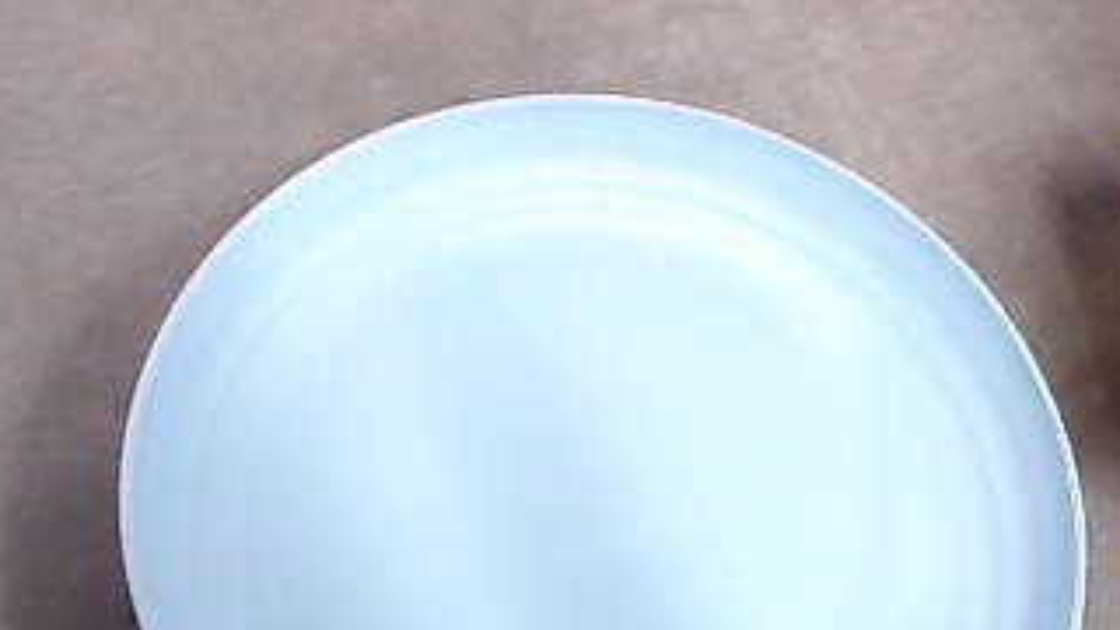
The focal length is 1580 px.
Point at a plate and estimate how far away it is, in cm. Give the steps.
Location: (600, 533)
Edges: (120, 530), (1083, 530)
Apparent size = 1083 - 120 = 963 px
True size ≈ 20.0 cm
Depth = focal length * true size / apparent size = 1580 * 20.0 / 963 = 32.8 cm
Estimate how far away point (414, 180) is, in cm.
36.8
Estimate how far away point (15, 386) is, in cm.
35.3
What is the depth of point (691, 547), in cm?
35.1
